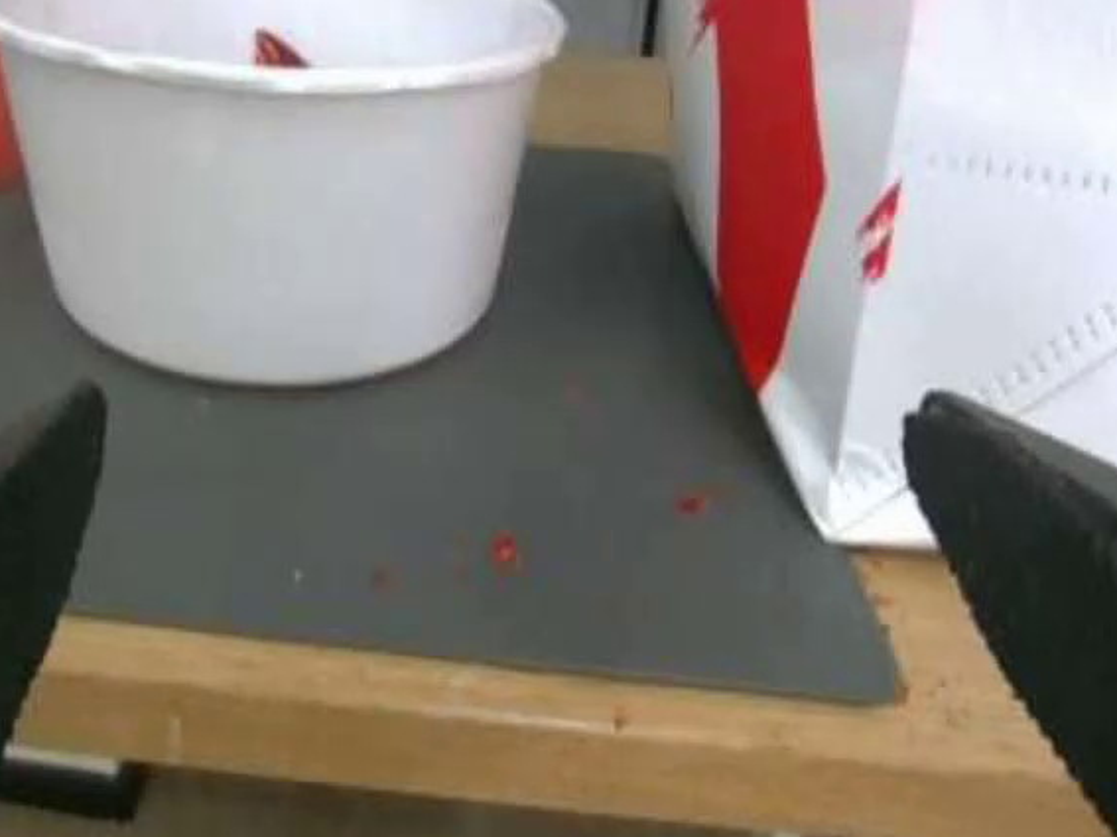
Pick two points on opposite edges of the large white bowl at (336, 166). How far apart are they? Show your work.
Physical span ≈ 18.2 cm
Edges: (20, 138), (514, 183)
Span in the image = √((514 - 20)² + (183 - 138)²) = 496 px
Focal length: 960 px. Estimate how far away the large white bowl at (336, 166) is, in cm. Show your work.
Depth = focal length × physical span / span in the image = 960 × 18.2 / 496 = 35.2 cm
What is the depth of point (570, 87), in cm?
76.0
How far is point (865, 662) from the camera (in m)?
0.269
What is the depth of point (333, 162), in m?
0.313
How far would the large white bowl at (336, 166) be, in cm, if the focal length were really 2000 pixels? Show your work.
Depth = focal length × physical span / span in the image = 2000 × 18.2 / 496 = 73.4 cm
